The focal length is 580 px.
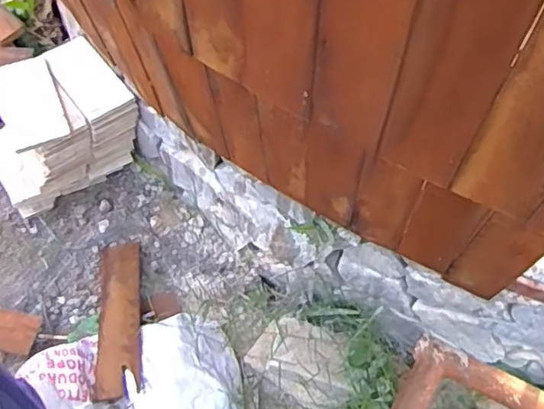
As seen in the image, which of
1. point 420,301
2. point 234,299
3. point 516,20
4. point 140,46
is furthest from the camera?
point 234,299

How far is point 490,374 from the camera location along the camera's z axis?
2.646 feet

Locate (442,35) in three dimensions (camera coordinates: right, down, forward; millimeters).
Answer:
(126, -124, 424)

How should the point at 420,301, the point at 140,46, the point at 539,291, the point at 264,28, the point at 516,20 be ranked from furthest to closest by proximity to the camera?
the point at 420,301 → the point at 140,46 → the point at 539,291 → the point at 264,28 → the point at 516,20

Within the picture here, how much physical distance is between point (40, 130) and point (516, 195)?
1068 millimetres

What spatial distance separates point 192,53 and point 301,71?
0.526ft

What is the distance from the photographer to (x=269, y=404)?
1.082 metres

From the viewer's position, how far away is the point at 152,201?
129.6 centimetres

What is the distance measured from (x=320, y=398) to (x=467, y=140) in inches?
27.59

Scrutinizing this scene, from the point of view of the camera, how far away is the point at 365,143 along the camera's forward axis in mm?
590

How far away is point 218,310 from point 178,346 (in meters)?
0.137

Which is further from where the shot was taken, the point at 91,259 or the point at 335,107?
the point at 91,259

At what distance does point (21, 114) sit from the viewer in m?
1.265

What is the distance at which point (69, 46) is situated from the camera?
3.956 feet

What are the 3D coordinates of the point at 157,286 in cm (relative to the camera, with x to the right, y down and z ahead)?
(-24.2, 17.4, 122.5)

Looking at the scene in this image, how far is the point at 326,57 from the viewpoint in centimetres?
51.8

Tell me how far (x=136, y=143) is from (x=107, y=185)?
0.136 meters

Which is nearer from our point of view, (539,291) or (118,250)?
(539,291)

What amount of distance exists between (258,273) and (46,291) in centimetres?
44.8

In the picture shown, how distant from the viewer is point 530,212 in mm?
538

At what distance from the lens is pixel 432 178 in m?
0.578

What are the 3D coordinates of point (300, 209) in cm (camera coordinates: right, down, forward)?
(4.9, 0.9, 99.9)

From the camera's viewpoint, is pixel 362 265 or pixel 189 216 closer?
pixel 362 265
